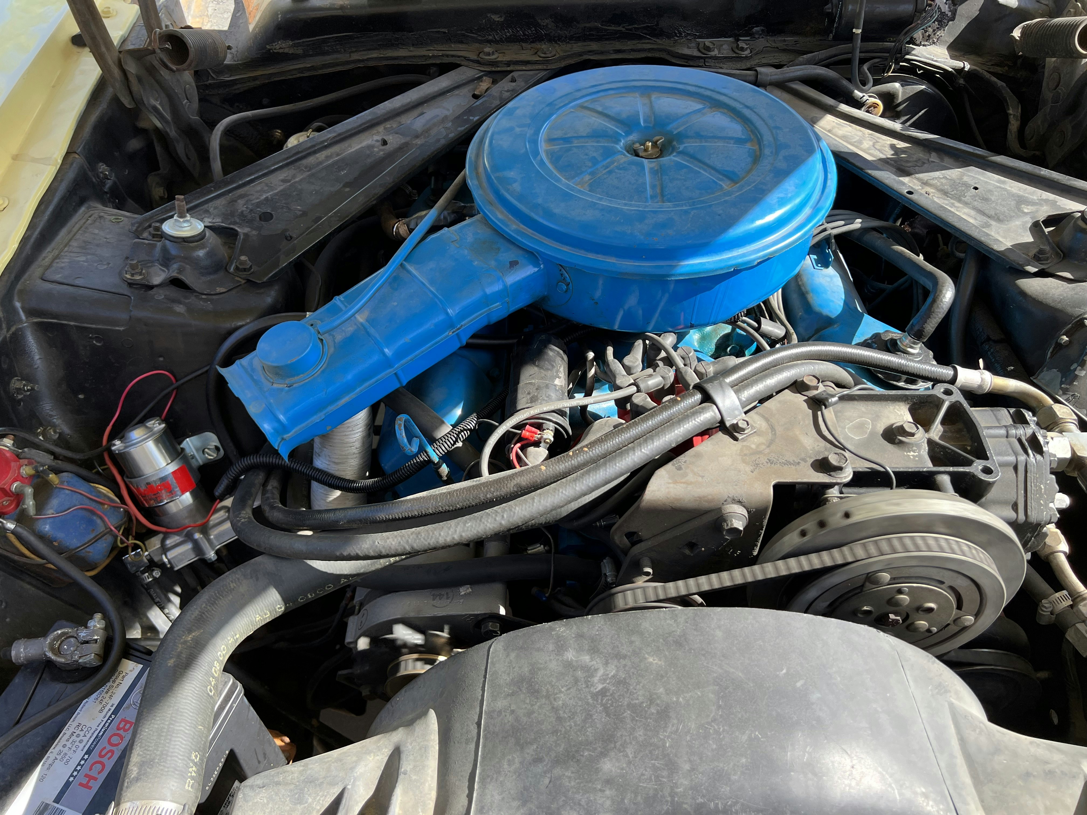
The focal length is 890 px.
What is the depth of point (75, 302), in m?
0.958
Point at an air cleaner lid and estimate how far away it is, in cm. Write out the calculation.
Position in the image: (654, 186)
Edges: (468, 163), (834, 179)
Apparent span = √((834 − 468)² + (179 − 163)²) = 366 px
Real span ≈ 38.1 cm
Depth = focal length × real span ÷ apparent span = 890 × 38.1 ÷ 366 = 92.6 cm
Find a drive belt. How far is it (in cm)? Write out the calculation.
Position in the image: (789, 567)
Edges: (590, 603), (985, 551)
Apparent span = √((985 − 590)² + (603 − 551)²) = 398 px
Real span ≈ 35.6 cm
Depth = focal length × real span ÷ apparent span = 890 × 35.6 ÷ 398 = 79.6 cm
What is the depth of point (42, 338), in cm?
96.2
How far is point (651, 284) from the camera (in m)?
0.865
